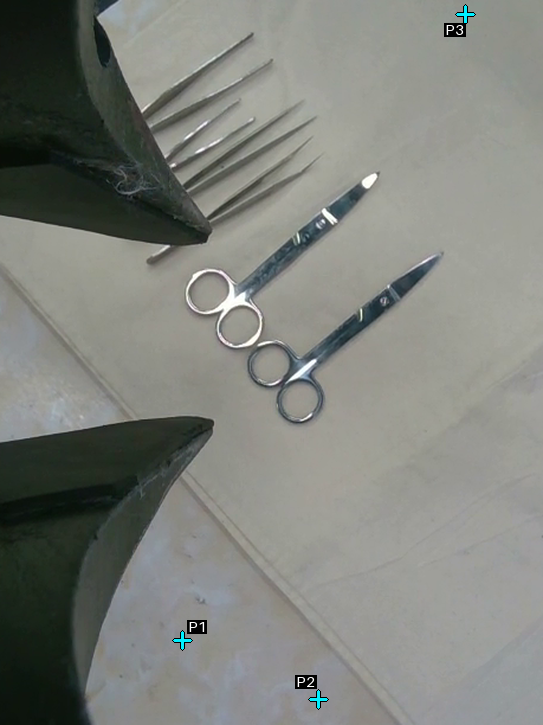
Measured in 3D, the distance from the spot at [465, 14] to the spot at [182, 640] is 41.3 cm.
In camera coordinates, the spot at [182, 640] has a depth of 29.5 cm.
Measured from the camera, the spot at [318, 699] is 30.1 cm away.
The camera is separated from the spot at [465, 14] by 30.9 cm.
